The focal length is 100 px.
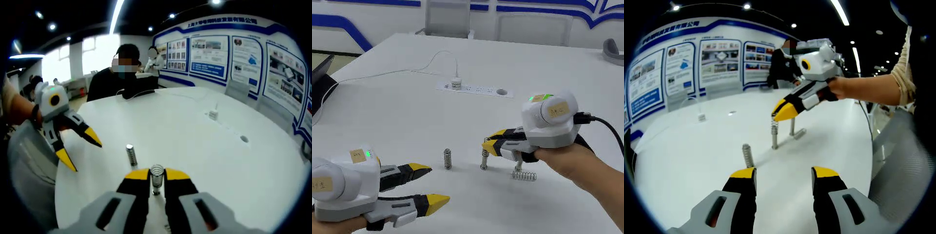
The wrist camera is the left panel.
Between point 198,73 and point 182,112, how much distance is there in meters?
2.416

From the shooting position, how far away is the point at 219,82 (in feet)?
6.091

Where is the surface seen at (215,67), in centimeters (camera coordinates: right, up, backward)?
(129.0, 117.4, -180.8)

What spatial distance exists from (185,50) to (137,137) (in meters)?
3.088

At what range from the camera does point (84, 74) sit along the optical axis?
10.582 feet

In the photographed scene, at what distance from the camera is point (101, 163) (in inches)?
7.98

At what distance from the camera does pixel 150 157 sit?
232 mm

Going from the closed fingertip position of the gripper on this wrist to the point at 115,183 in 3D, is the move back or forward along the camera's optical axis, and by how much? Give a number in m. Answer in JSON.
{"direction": "forward", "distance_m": 0.040}

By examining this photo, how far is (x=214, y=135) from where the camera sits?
0.302m

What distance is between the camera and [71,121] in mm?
164

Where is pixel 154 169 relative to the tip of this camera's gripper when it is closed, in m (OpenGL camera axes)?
(-0.008, 0.002, 0.010)

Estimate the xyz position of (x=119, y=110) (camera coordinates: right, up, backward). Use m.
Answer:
(-0.176, 0.047, -0.456)

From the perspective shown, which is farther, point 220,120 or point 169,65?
point 169,65

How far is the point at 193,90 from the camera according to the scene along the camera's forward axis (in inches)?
31.93

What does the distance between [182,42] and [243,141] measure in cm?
322.3

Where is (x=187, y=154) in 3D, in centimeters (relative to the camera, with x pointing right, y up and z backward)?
(7.5, -8.5, -23.8)

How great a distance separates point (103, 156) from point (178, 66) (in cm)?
333.3

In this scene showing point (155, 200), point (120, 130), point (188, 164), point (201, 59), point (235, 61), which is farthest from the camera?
point (201, 59)

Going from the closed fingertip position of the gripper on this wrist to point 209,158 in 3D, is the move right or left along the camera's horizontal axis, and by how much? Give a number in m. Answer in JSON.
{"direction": "right", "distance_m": 0.129}

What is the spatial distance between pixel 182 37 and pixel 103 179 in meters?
3.464

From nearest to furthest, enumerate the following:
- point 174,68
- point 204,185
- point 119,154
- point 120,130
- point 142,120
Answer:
point 204,185, point 119,154, point 120,130, point 142,120, point 174,68

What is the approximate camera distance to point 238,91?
1.325 metres

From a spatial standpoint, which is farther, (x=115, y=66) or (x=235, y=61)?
(x=235, y=61)

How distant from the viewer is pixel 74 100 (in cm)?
319.3

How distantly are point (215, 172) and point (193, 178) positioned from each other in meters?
0.058

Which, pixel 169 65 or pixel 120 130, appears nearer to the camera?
pixel 120 130

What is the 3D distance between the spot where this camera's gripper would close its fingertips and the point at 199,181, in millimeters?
115
